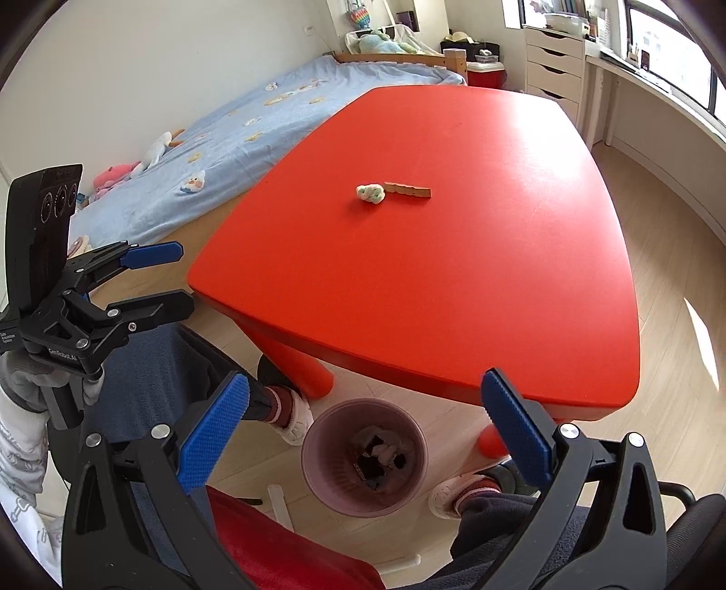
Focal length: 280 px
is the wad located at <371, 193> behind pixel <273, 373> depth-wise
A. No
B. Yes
A

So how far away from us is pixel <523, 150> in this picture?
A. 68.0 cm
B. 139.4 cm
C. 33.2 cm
C

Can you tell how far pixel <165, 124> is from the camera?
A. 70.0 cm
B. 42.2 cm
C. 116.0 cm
C

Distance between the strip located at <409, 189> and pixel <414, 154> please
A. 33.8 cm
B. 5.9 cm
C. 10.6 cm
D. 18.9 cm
C

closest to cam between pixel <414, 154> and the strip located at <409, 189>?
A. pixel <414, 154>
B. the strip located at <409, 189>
B

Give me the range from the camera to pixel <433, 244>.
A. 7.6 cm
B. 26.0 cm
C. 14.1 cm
B

